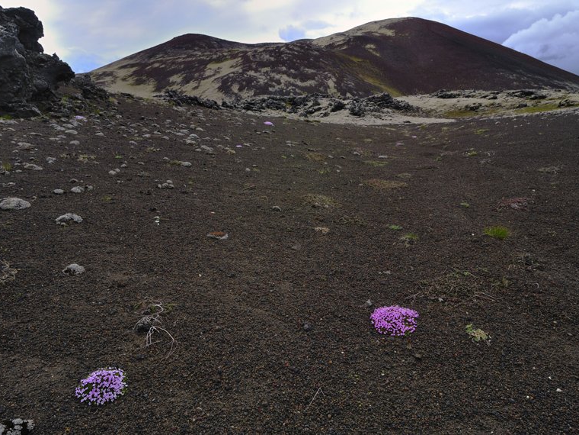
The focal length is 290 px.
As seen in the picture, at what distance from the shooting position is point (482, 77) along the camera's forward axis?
63066 millimetres

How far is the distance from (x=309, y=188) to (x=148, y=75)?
84886mm

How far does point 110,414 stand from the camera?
2.53 meters

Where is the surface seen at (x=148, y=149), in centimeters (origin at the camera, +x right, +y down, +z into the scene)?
(-519, -248, 1056)

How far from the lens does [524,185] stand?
8514mm

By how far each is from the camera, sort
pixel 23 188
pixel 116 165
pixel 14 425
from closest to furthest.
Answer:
1. pixel 14 425
2. pixel 23 188
3. pixel 116 165

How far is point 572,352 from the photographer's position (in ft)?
10.5

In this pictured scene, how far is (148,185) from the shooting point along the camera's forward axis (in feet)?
25.0

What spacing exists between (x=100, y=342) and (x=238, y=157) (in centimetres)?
940

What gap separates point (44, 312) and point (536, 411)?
5.25 m

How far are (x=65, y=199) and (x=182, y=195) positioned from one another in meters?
2.37

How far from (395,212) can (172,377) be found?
630 cm

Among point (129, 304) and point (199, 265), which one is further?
point (199, 265)

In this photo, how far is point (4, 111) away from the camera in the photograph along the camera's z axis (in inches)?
472

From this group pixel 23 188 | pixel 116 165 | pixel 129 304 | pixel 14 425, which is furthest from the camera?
pixel 116 165

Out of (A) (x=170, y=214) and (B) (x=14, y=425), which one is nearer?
(B) (x=14, y=425)

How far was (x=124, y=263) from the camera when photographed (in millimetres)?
4436

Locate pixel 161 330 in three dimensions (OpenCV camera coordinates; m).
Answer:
(-1.50, 1.33, 3.37)

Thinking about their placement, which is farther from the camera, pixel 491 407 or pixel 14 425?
pixel 491 407

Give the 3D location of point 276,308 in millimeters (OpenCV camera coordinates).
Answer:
(-171, 1256, 3948)

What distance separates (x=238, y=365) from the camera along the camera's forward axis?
3101 mm

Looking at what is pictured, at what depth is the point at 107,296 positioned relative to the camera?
3.75 metres

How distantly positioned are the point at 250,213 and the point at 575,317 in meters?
5.84
